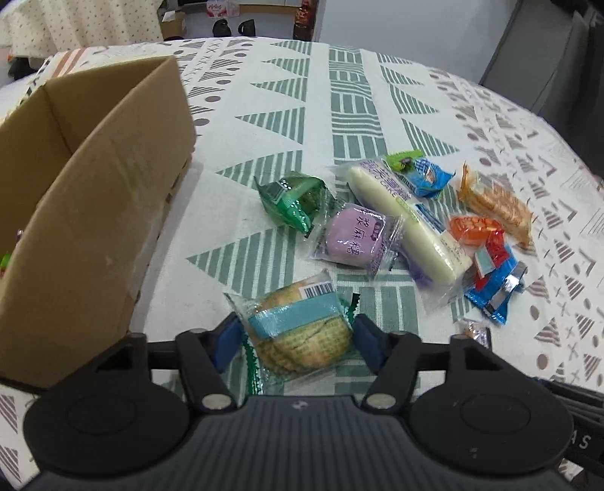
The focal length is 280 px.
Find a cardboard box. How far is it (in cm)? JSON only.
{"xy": [94, 212], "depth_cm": 9.7}
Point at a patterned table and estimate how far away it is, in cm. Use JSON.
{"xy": [340, 94], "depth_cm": 30.2}
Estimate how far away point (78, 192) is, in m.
0.085
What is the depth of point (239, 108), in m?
0.266
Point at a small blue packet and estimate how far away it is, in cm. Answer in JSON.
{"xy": [423, 172], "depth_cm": 21.3}
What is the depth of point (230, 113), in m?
0.260
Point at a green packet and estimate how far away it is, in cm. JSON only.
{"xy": [293, 202], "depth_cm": 17.3}
